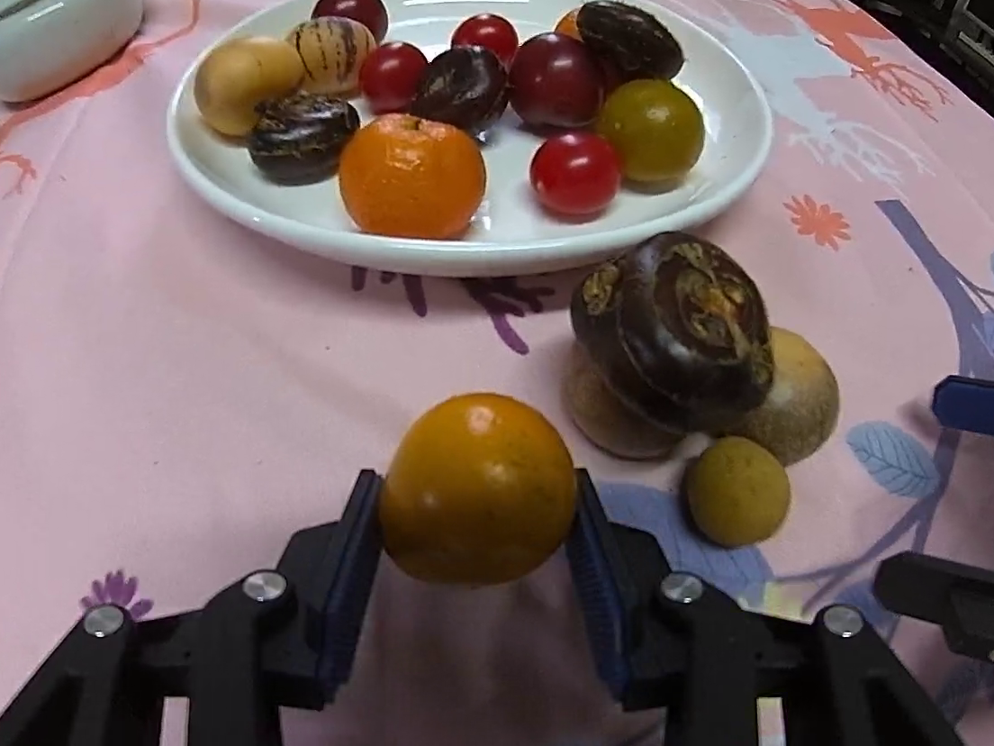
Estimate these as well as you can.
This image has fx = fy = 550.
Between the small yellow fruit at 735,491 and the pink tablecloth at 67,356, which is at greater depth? pink tablecloth
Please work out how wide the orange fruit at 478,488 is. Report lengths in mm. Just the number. 36
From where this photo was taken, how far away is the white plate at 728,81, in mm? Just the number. 218
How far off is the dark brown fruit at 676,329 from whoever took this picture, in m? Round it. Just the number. 0.10
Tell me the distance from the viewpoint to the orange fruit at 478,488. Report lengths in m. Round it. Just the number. 0.09
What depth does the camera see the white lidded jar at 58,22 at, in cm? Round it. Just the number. 24
